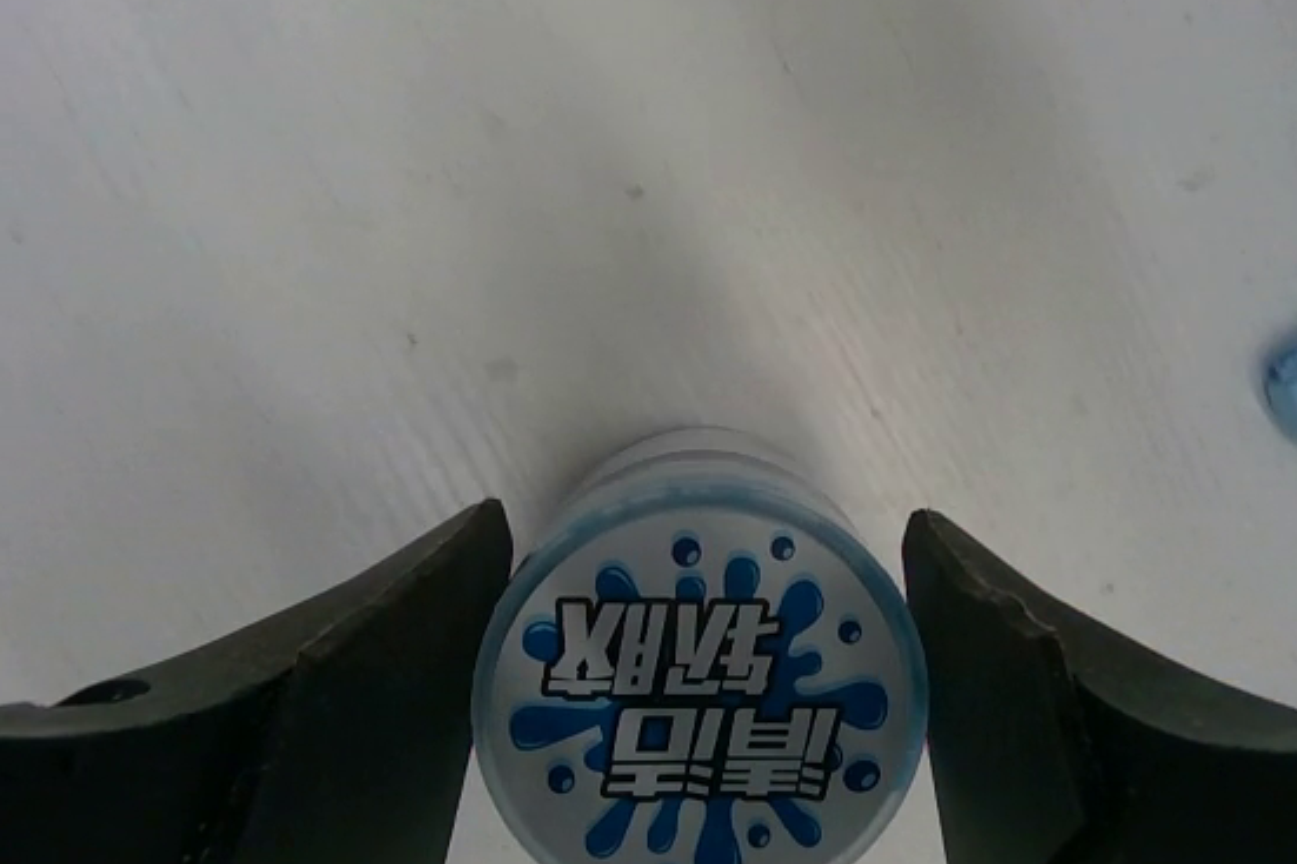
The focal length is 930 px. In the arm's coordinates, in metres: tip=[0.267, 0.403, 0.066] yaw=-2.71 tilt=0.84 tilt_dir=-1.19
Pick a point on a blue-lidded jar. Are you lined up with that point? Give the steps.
Blue-lidded jar: pixel (693, 733)
Spot straight below the gripper: (707, 531)
Gap right in the picture ≈ -0.002 m
Gap up in the picture ≈ -0.024 m
Picture right, in the arm's axes = (cos(yaw), sin(yaw)) = (cos(-2.71), sin(-2.71)) = (-0.908, -0.418)
Picture up, in the arm's axes = (-sin(yaw), cos(yaw)) = (0.418, -0.908)
Move = gap right × picture right + gap up × picture up = -0.002 × (-0.908, -0.418) + (-0.024) × (0.418, -0.908) = (-0.008, 0.023) m
Goal = tip + move = (0.267, 0.403) + (-0.008, 0.023) = (0.259, 0.426) m
Length of the move = √((-0.008)² + 0.023²) = 0.024 m
Lined up (within 0.02 m)? 0.024 ≥ 0.02, so no
